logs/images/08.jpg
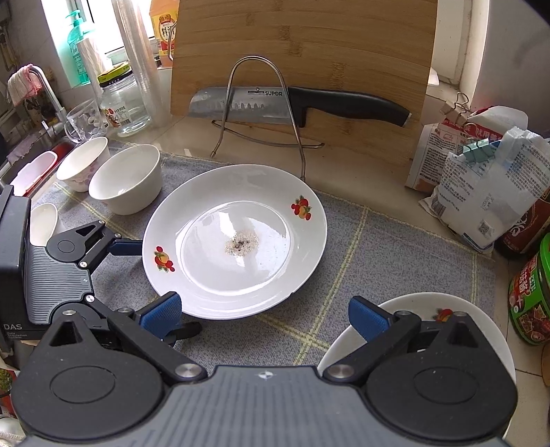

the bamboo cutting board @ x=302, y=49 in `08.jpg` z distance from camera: 23.9 cm
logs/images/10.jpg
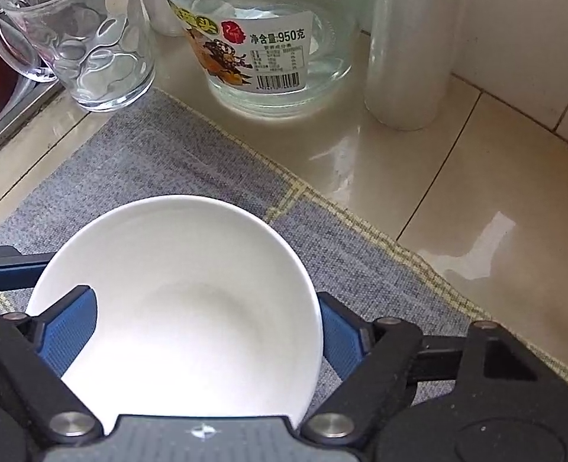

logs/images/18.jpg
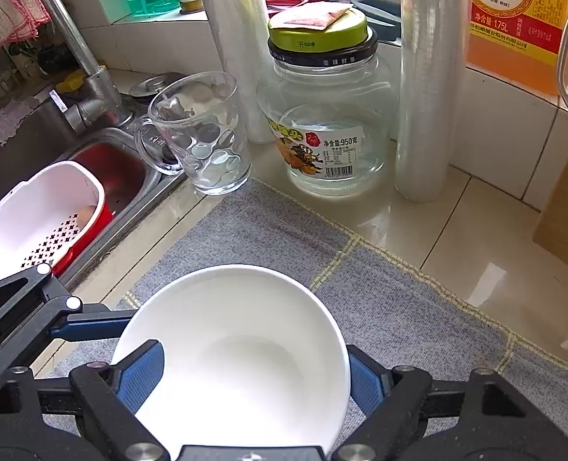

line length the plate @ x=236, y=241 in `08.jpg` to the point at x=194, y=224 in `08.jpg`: 5.5 cm
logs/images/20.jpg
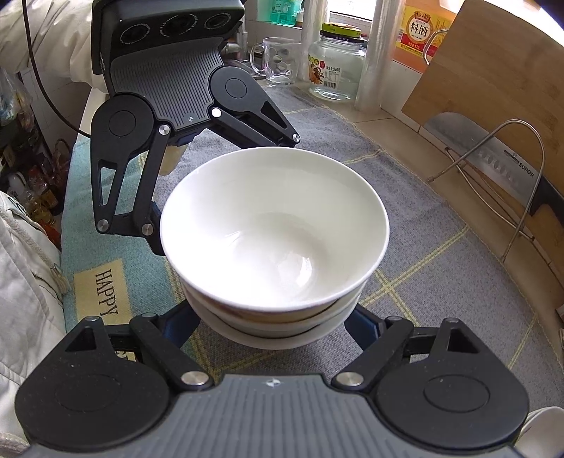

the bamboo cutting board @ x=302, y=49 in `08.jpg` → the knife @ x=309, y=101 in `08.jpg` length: 6.7 cm
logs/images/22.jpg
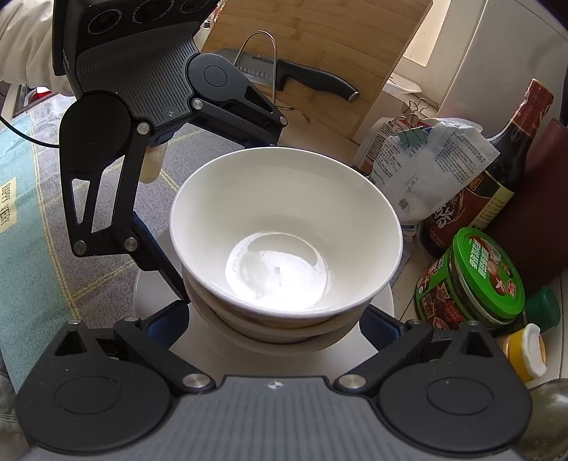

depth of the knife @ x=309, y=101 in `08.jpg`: 24.7 cm
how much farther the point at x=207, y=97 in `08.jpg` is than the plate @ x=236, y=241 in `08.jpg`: 5.5 cm
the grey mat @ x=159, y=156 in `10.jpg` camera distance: 23.8 cm
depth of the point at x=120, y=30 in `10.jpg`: 21.2 cm
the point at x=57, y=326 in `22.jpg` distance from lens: 15.9 cm
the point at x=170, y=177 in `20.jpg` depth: 26.6 cm
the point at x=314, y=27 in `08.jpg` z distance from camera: 22.0 cm
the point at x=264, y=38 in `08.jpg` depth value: 24.9 cm
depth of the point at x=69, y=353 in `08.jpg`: 4.8 cm
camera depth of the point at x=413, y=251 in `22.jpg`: 27.5 cm
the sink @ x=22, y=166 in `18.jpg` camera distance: 65.3 cm
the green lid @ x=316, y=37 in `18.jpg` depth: 20.9 cm
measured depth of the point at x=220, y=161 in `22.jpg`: 13.6 cm
